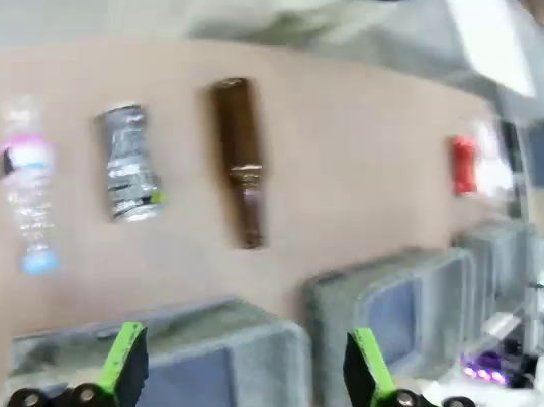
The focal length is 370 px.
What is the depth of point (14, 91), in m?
0.334
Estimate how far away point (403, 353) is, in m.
0.565
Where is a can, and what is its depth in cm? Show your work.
Pixel: (134, 191)
Edges: (124, 104), (138, 220)
Apparent size = sqrt((138 - 124)^2 + (220 - 104)^2) = 117 px
Actual size ≈ 11.8 cm
Depth = focal length * actual size / apparent size = 370 * 11.8 / 117 = 37.3 cm
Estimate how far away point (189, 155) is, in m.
0.417
